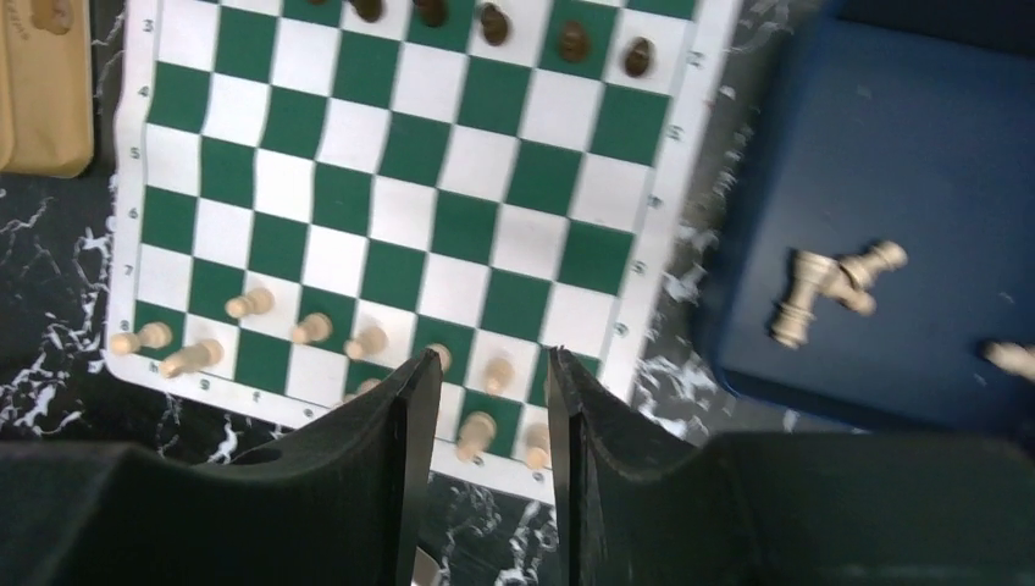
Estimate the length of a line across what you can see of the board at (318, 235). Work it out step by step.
Physical size ≈ 33.9 cm
Edge pixels: (116, 226), (669, 252)
Size in the image = √((669 - 116)² + (252 - 226)²) = 554 px
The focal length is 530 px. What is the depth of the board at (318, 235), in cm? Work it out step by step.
Depth = focal length · physical size / size in the image = 530 · 33.9 / 554 = 32.4 cm
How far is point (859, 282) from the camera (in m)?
0.260
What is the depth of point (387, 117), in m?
0.294
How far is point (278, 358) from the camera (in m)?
0.330
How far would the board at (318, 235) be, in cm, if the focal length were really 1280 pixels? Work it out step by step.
Depth = focal length · physical size / size in the image = 1280 · 33.9 / 554 = 78.3 cm
